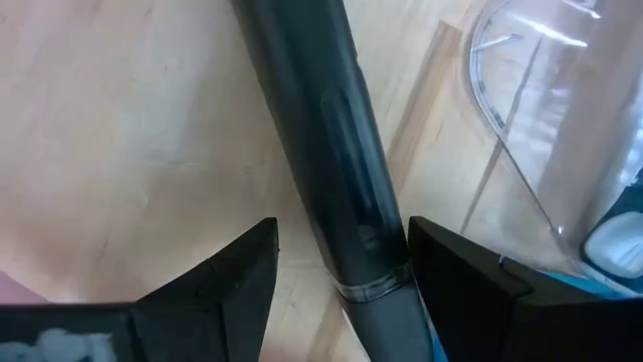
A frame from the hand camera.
the black dish brush at 342,201 distance from fingertips = 1.4 cm.
